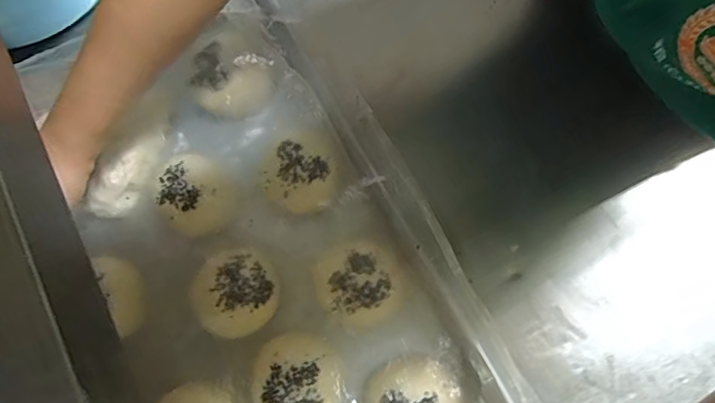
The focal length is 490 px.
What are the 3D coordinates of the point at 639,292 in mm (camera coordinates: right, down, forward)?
(264, 85, 455)

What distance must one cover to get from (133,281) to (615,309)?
44.2 centimetres

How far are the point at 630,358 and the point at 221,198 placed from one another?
39.9 centimetres

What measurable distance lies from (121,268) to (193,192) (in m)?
0.10

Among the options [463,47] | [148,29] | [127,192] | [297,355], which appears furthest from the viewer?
[463,47]

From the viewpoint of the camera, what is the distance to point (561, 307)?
0.45 metres

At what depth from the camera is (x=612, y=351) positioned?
1.454ft

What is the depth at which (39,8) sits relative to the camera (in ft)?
1.54

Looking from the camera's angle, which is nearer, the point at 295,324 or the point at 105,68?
the point at 105,68

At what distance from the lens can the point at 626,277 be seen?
1.495 feet

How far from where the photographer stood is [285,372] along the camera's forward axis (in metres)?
0.41

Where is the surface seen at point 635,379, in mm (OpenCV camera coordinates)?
(250, 160, 438)

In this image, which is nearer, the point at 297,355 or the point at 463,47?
the point at 297,355

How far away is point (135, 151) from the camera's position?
1.522 ft

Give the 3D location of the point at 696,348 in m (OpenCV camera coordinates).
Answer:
(0.312, 0.135, 0.448)

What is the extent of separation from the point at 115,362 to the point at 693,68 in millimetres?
486

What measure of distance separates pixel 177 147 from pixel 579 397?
443 millimetres

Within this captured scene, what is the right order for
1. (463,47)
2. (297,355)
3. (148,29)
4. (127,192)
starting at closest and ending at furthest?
(148,29) → (297,355) → (127,192) → (463,47)

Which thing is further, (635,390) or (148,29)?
(635,390)

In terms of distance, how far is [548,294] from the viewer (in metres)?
0.45

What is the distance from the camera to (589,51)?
1.847ft

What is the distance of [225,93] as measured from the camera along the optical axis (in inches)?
18.48

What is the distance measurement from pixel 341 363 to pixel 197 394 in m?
0.12
